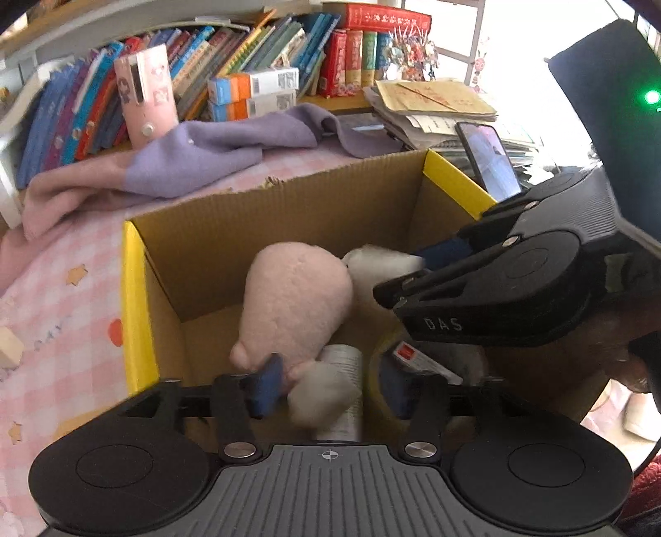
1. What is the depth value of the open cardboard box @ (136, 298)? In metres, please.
0.137 metres
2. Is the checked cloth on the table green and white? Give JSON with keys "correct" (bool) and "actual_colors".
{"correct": false, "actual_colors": "pink and white"}
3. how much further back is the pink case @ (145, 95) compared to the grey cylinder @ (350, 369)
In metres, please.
0.116 metres
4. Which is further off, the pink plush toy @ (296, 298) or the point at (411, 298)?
the pink plush toy @ (296, 298)
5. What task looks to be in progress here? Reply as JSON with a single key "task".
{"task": "using grippers to move items into or out of a box"}
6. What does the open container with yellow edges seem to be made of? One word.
Cardboard
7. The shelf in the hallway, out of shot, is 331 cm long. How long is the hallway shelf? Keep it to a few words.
331 cm
